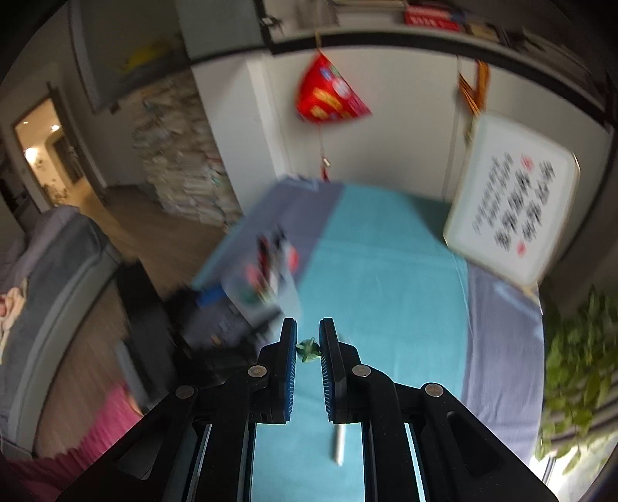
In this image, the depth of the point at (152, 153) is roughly 109 cm.
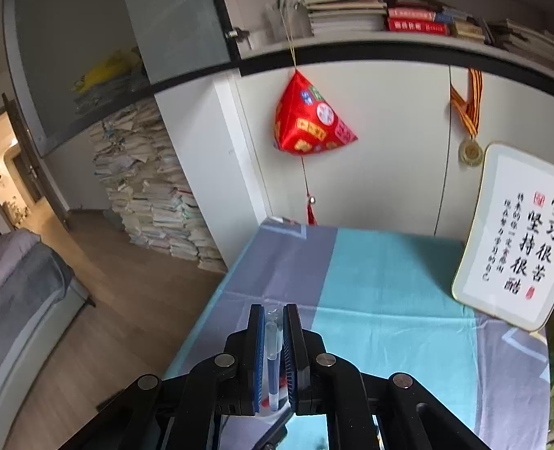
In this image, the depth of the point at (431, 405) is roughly 5 cm.
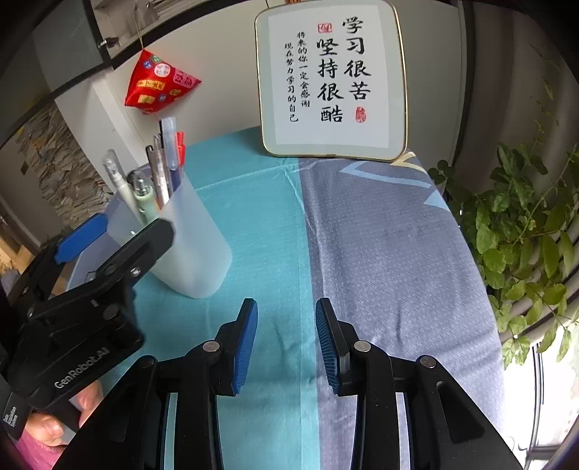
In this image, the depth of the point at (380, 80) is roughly 19 cm.
